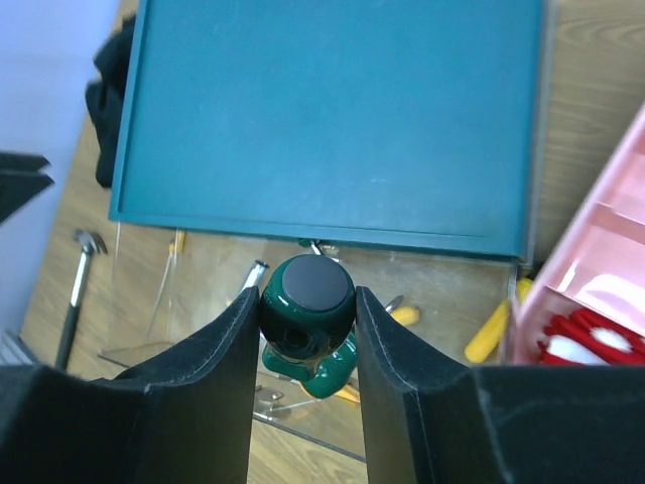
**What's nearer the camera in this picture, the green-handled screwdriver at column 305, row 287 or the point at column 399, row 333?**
The point at column 399, row 333.

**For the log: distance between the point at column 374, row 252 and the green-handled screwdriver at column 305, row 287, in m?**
0.267 m.

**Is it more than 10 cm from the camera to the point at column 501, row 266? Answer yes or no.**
Yes.

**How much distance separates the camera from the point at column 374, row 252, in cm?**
39.3 cm.

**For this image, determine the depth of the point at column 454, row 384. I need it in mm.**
42 mm.

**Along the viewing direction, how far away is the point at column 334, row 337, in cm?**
13.4 cm.

